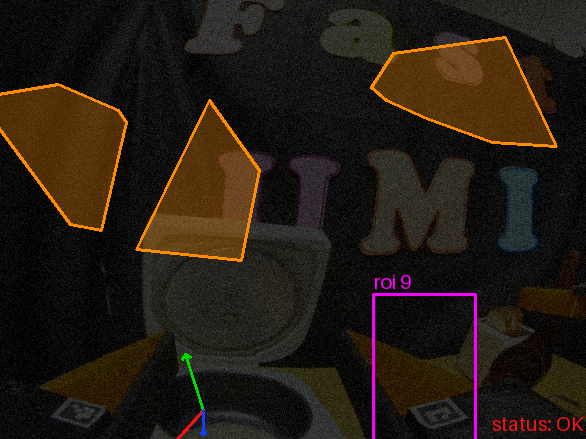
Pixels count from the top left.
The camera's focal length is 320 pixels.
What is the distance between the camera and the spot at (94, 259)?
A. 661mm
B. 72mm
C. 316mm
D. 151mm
A.
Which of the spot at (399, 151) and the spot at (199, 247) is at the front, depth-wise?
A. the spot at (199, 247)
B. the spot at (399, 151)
A.
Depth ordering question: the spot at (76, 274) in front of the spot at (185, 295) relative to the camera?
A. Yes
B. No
B.
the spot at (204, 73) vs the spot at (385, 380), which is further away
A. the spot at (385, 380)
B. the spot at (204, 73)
B.
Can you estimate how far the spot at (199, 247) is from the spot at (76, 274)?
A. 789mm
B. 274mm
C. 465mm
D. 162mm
C.
